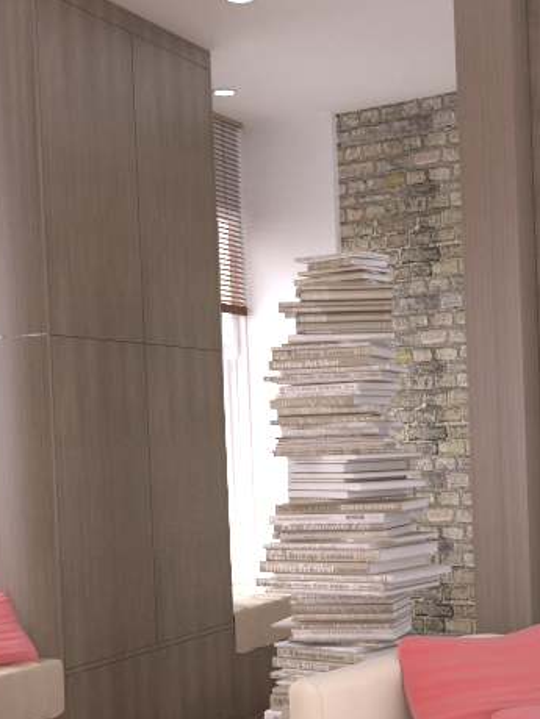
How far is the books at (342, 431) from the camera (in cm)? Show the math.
Edge pixels: (280, 432), (391, 430)
True span ~ 43.5 cm
Apparent span = sqrt((391 - 280)**2 + (432 - 430)**2) = 111 px
Focal length ~ 1390 px
Distance = focal length * true span / apparent span = 1390 * 43.5 / 111 = 544.7 cm
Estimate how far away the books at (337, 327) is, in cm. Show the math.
Edge pixels: (296, 327), (392, 327)
True span ~ 37.9 cm
Apparent span = 392 - 296 = 96 px
Distance = focal length * true span / apparent span = 1390 * 37.9 / 96 = 548.8 cm
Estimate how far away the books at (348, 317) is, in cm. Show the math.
Edge pixels: (294, 316), (390, 318)
True span ~ 37.8 cm
Apparent span = sqrt((390 - 294)**2 + (318 - 316)**2) = 96 px
Distance = focal length * true span / apparent span = 1390 * 37.8 / 96 = 547.3 cm
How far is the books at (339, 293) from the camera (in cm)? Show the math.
Edge pixels: (297, 295), (392, 291)
True span ~ 37.3 cm
Apparent span = sqrt((392 - 297)**2 + (295 - 291)**2) = 95 px
Distance = focal length * true span / apparent span = 1390 * 37.3 / 95 = 545.8 cm
